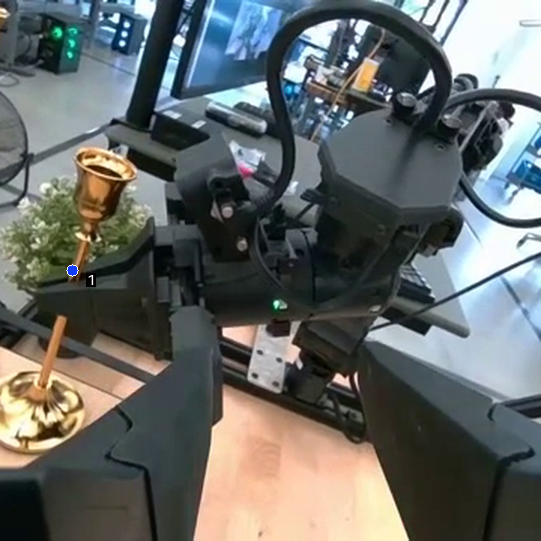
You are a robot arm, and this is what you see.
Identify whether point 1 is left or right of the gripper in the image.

Left.

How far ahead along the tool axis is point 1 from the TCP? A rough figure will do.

Approx. 174 mm.

